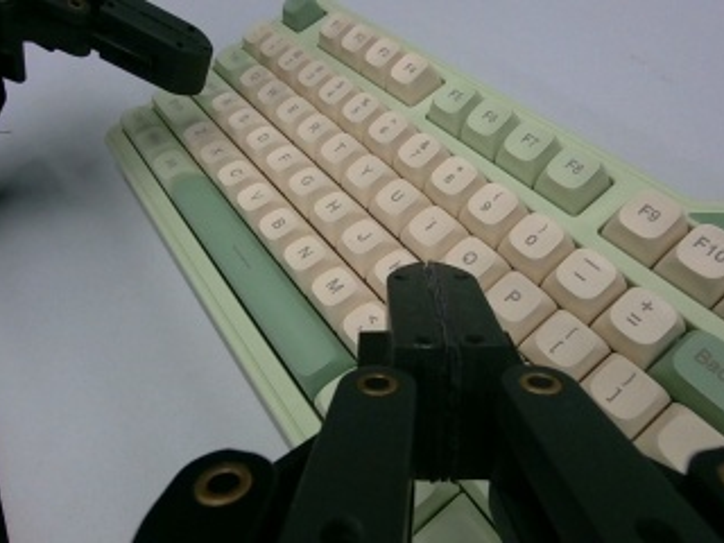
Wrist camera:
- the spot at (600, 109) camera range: 22.1 centimetres
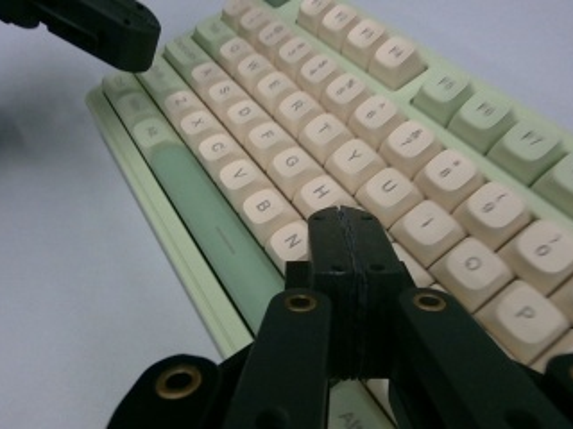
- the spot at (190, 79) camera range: 19.6 centimetres
